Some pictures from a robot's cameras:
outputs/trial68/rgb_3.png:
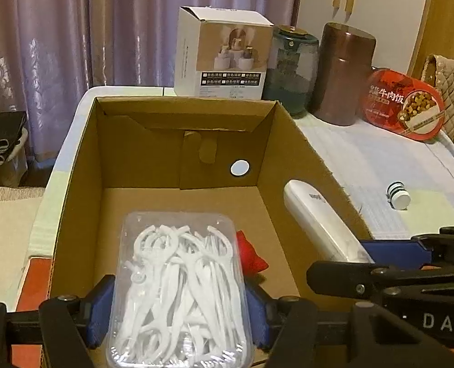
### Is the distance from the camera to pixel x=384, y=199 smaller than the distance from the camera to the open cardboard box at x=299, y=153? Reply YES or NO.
NO

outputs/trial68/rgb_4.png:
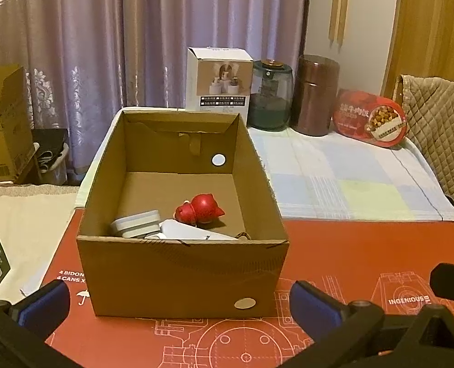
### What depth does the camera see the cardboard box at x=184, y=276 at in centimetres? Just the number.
34.3

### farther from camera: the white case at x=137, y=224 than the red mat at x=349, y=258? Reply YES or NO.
NO

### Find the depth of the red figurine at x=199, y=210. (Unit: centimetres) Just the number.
52.1

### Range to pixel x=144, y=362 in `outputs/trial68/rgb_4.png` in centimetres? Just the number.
33.1

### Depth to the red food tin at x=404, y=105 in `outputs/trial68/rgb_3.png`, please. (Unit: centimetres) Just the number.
67.1

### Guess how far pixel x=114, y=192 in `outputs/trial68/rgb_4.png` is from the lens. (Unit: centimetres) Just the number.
51.6

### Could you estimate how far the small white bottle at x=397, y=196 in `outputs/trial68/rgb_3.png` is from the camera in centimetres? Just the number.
47.4

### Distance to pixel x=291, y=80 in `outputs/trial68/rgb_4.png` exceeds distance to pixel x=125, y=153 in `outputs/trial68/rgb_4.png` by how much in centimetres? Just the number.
21.3

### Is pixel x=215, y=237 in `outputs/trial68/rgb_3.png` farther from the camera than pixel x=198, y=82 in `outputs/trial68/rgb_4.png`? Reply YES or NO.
NO

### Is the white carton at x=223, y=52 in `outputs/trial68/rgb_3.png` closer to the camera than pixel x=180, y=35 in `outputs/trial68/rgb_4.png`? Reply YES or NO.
YES

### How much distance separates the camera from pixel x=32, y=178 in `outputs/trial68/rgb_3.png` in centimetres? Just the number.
148.0

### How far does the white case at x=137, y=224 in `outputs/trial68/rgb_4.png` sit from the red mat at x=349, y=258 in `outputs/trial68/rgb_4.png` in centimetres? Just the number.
33.1

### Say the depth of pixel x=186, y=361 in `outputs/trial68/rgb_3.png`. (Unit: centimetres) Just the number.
10.5

